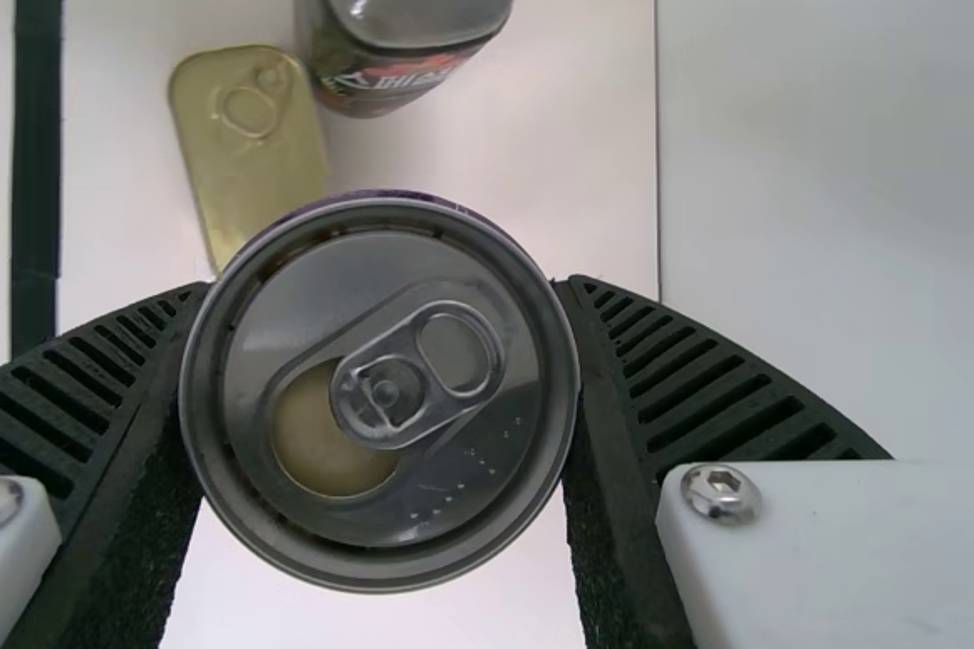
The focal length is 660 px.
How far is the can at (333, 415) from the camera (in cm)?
9.1
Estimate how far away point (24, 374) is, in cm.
8.6
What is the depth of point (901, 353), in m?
0.241
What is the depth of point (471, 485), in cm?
9.2
